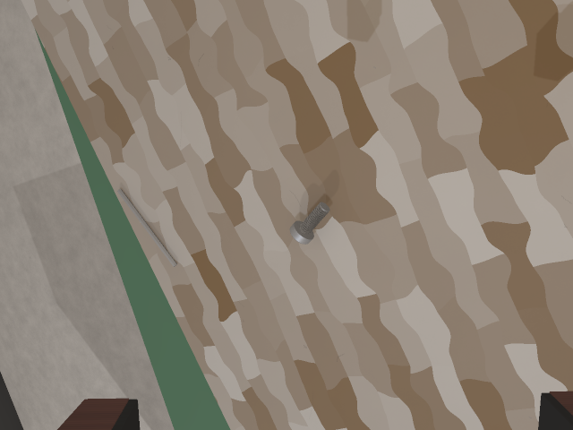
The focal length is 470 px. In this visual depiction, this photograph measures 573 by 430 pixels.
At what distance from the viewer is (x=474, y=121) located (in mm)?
238

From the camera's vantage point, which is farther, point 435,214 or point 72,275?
point 72,275

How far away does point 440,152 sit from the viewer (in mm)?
250

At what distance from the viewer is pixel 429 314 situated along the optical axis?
0.276m

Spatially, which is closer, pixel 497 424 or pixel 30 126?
pixel 497 424

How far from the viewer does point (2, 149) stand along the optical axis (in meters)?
1.641

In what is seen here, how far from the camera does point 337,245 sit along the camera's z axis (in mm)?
291

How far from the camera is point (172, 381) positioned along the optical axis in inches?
15.64

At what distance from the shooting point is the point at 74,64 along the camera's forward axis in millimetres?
349

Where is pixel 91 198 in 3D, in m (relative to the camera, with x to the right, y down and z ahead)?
(-0.620, -0.053, 1.504)

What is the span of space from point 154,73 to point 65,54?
8.5 cm

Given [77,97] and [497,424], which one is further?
[77,97]

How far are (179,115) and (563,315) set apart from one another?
25.7cm

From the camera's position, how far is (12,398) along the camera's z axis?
2.073m

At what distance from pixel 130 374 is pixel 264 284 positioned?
4.992 ft

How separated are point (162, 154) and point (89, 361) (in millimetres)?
1650

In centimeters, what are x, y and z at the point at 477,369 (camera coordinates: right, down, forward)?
(11.0, 8.9, 27.2)
